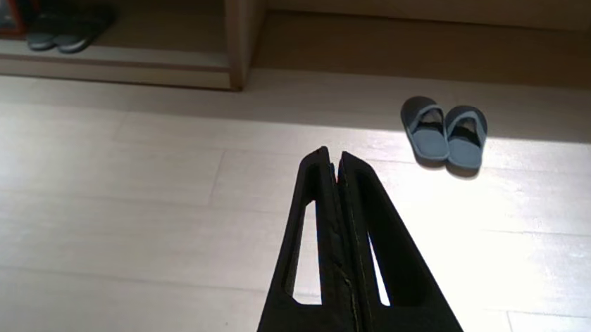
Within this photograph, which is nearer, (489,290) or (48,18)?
(489,290)

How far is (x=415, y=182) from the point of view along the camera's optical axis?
3.484ft

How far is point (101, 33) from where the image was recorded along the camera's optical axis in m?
1.384

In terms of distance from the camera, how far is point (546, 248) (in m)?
0.926

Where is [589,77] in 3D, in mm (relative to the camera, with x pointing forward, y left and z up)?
(1392, -907, 273)

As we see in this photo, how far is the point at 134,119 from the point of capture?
1.207 metres

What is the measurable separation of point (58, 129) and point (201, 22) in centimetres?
55.2

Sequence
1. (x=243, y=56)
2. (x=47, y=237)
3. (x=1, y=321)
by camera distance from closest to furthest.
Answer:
(x=1, y=321) → (x=47, y=237) → (x=243, y=56)

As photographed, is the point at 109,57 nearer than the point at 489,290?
No

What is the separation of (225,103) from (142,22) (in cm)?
43.7

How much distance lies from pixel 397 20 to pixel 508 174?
31.37 inches

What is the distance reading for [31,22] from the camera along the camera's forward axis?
138.8cm

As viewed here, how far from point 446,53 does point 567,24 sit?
0.506 metres

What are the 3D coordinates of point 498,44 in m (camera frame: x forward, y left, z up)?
(1.532, -0.683, 0.409)

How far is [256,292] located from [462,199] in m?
0.514

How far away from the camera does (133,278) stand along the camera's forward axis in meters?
0.852

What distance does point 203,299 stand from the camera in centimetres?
82.2

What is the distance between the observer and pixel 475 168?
1.096m

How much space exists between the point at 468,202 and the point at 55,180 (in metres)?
0.938

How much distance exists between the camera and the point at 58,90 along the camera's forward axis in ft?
4.242

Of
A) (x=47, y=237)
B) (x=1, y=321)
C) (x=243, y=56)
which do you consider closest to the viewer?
(x=1, y=321)

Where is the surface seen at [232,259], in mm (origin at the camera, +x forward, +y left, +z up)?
(890, 125, -185)

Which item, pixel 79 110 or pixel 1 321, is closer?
pixel 1 321
